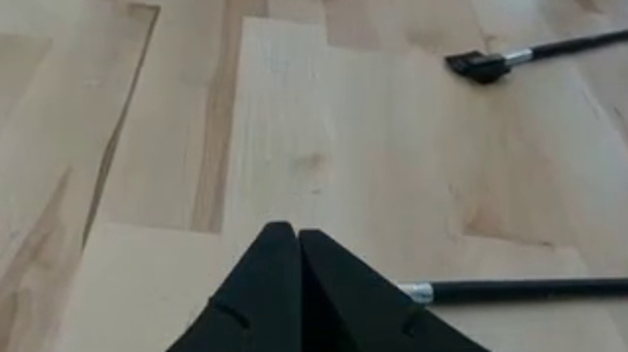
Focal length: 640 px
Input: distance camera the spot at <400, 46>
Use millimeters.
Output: about 336 mm
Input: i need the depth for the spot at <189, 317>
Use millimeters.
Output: about 191 mm
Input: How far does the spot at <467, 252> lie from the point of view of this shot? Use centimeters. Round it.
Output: about 23 cm
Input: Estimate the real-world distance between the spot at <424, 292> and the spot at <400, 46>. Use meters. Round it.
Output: about 0.16 m
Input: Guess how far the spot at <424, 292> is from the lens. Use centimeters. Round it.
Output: about 21 cm
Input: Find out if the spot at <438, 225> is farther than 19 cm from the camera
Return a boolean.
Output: true
